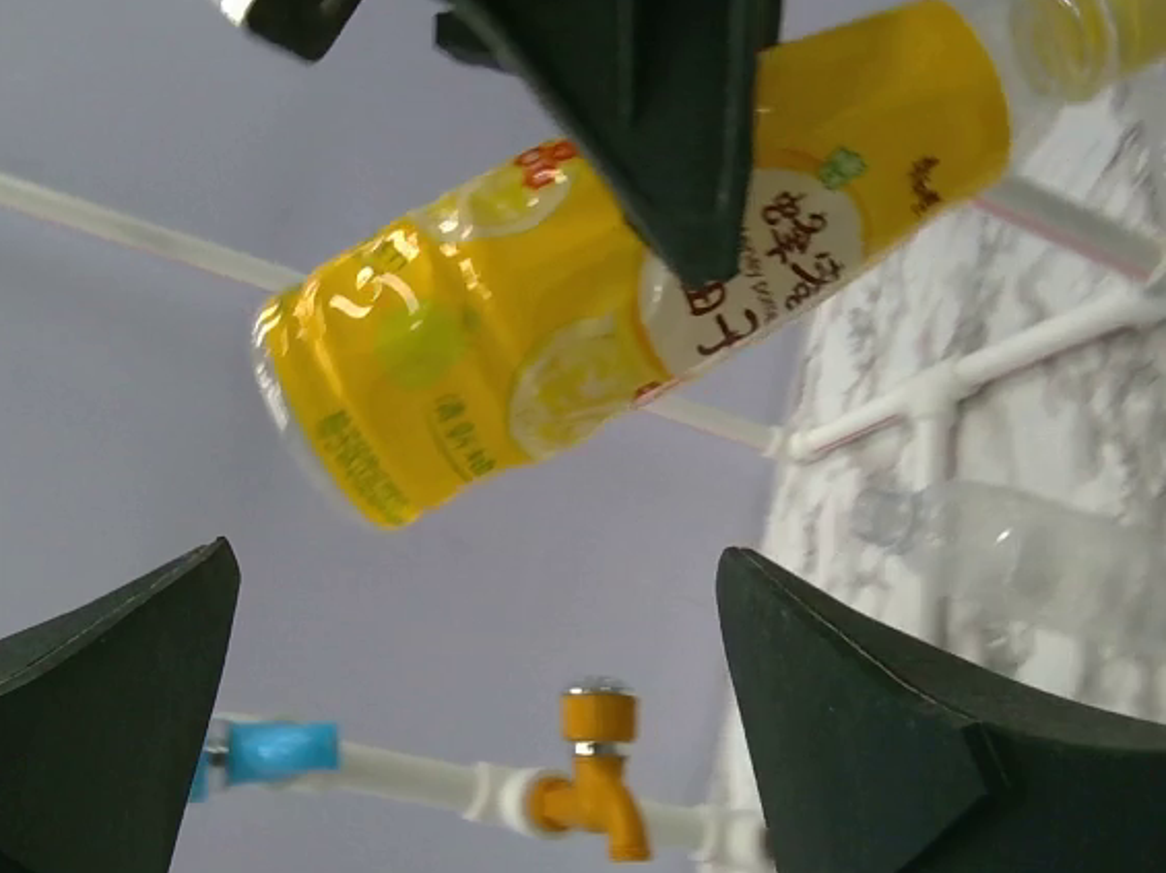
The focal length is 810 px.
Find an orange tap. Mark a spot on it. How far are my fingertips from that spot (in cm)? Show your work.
Where the fingertips would meet: pixel (475, 569), depth ≈ 14.9 cm
Orange tap: pixel (599, 713), depth ≈ 38.6 cm
Ahead = object depth - fingertip depth = 38.6 - 14.9 = 23.7 cm
Right of the fingertips ≈ 4.8 cm
Down from the fingertips ≈ 9.9 cm
Straight-line distance = √(ahead² + right² + down²) = √(23.7² + 4.8² + 9.9²) = 26.1 cm
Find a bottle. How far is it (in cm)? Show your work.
Pixel: (1045, 564)
Edges: (997, 615), (1034, 497)
Apparent size = √((1034 - 997)² + (615 - 497)²) = 124 px
Real size ≈ 6.2 cm
Depth = focal length · real size / apparent size = 810 · 6.2 / 124 = 40.5 cm
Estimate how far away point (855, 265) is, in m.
0.185
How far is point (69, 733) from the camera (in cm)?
9.4
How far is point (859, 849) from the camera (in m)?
0.092
